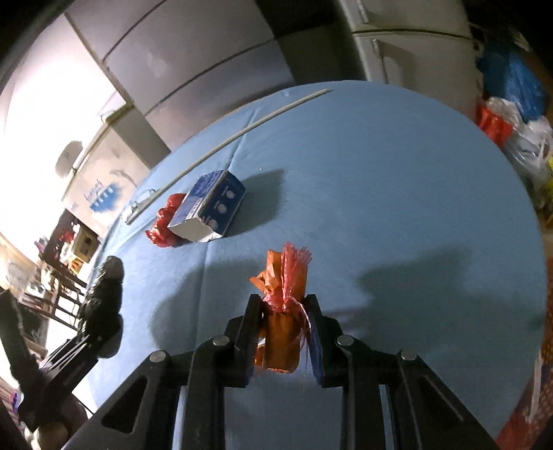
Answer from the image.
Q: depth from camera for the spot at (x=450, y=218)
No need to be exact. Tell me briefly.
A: The scene depth at the spot at (x=450, y=218) is 140 millimetres.
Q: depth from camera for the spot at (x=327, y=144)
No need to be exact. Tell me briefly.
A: The scene depth at the spot at (x=327, y=144) is 263 millimetres.
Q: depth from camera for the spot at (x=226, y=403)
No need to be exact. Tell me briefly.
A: The scene depth at the spot at (x=226, y=403) is 135 millimetres.
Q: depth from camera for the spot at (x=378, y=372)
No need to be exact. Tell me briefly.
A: The scene depth at the spot at (x=378, y=372) is 62 millimetres.
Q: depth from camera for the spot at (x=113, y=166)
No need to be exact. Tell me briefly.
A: The scene depth at the spot at (x=113, y=166) is 856 millimetres.
